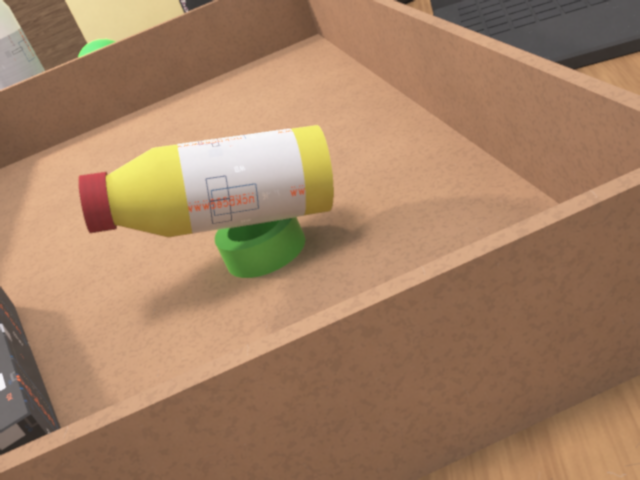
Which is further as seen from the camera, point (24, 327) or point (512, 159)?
point (24, 327)

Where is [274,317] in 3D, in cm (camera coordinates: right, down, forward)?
(-2.2, 3.8, 34.0)

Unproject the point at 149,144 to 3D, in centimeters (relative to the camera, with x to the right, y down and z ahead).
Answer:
(-15.6, -8.7, 63.4)

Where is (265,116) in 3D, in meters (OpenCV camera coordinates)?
(-0.046, -0.105, 0.591)

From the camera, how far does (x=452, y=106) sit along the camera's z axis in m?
0.43

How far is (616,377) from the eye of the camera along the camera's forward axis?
24.0cm

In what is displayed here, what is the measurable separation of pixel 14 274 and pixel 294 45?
1.306 ft

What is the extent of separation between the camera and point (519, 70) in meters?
0.32

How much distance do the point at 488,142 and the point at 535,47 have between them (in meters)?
0.14

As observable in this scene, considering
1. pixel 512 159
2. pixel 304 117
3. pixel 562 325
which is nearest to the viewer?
pixel 562 325

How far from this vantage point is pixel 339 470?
0.23 metres

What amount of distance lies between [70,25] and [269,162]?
324.6 centimetres

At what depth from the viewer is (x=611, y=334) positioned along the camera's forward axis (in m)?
0.23

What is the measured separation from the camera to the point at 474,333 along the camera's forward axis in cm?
21.5

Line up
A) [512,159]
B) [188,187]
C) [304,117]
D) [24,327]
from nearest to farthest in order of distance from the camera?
[188,187], [512,159], [24,327], [304,117]

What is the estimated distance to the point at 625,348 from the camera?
235 mm

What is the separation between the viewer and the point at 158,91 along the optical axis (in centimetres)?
74.2

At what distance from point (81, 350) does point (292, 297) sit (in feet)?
0.40

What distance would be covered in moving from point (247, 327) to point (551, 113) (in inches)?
6.82

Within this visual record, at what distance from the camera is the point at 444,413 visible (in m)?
0.23

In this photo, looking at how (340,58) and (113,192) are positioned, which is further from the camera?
(340,58)

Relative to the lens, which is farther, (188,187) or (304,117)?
(304,117)

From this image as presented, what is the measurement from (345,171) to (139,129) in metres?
0.31
